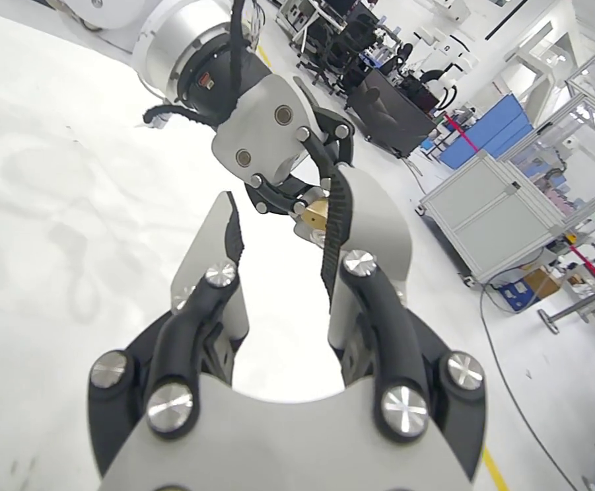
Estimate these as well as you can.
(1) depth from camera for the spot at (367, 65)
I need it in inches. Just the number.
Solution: 178.9
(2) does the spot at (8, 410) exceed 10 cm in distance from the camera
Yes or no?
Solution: Yes.
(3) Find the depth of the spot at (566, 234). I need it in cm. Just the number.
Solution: 256.2
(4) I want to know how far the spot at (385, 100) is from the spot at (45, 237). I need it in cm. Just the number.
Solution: 433.1
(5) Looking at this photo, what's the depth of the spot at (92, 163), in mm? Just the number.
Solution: 336
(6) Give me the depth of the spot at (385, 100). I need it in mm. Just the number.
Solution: 3913
